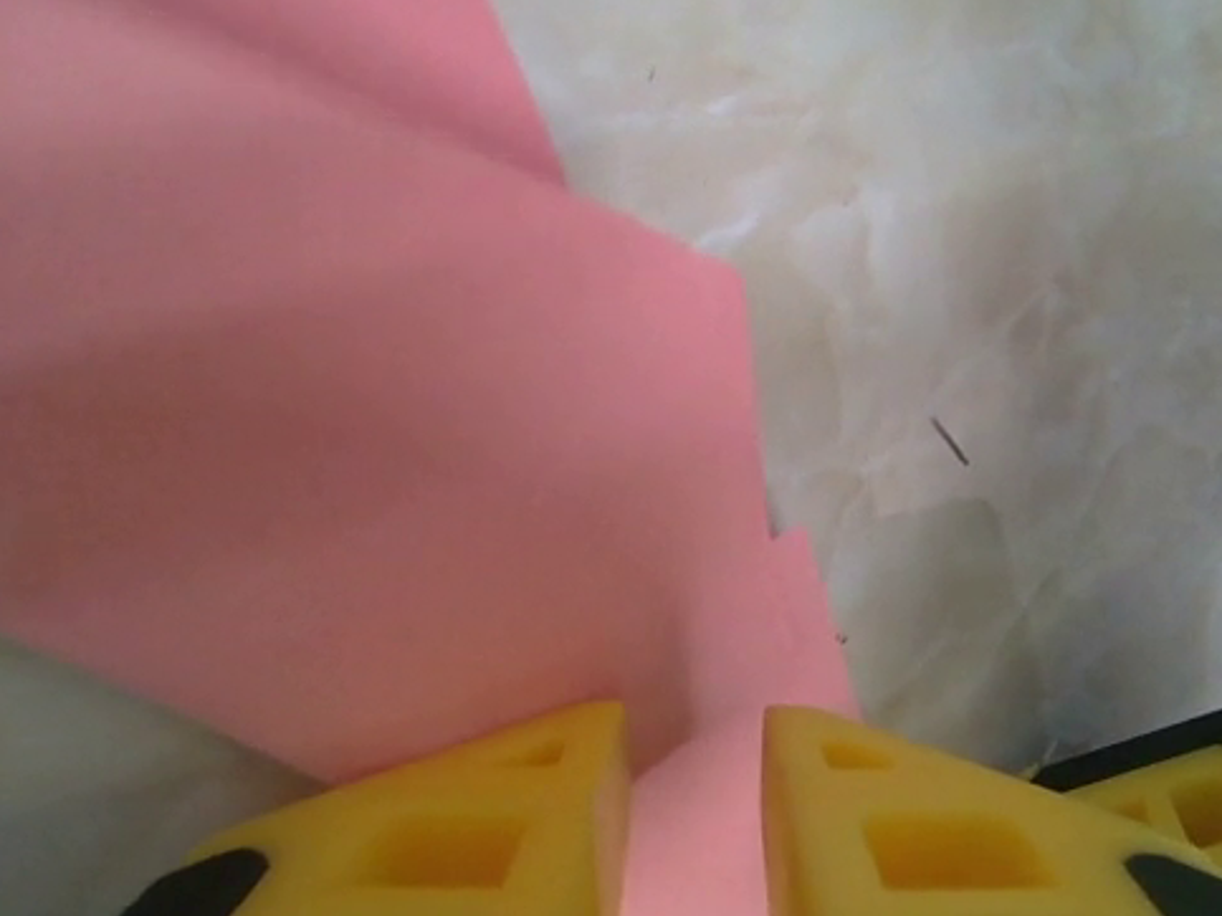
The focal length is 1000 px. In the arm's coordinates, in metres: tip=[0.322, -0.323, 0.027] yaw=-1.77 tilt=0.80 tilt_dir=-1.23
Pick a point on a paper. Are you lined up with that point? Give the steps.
Paper: pixel (274, 403)
Spot straight below the gripper: (644, 724)
Error right in the image ≈ -0.035 m
Error up in the image ≈ 0.034 m
Image right, in the arm's axes = (cos(yaw), sin(yaw)) = (cos(-1.77), sin(-1.77)) = (-0.198, -0.980)
Image up, in the arm's axes = (-sin(yaw), cos(yaw)) = (0.980, -0.198)
Move = error right × image right + error up × image up = -0.035 × (-0.198, -0.980) + 0.034 × (0.980, -0.198) = (0.040, 0.028) m
Target = tip + move = (0.322, -0.323) + (0.040, 0.028) = (0.362, -0.295) m
Distance to move = √(0.040² + 0.028²) = 0.049 m
Lined up (within 0.02 m)? 0.049 ≥ 0.02, so no
